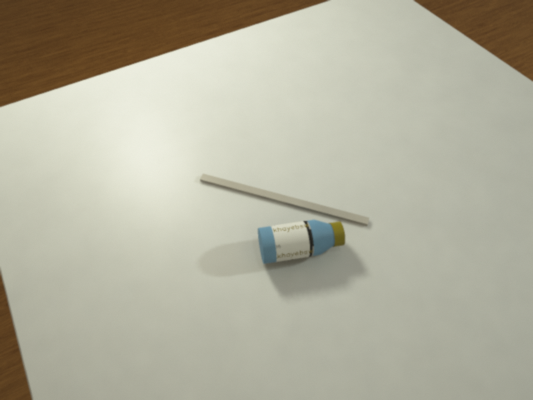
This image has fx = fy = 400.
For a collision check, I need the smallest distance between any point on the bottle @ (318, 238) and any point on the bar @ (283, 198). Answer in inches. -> Approx. 1.0in.
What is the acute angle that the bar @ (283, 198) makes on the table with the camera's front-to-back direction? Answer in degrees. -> Approx. 74°.
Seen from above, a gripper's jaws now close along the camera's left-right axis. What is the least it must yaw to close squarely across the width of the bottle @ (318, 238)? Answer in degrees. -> Approx. 78°.
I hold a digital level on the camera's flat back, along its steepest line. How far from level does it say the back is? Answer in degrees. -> Approx. 35°.
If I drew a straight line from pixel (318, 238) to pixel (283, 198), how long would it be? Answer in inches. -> Approx. 3.8in.
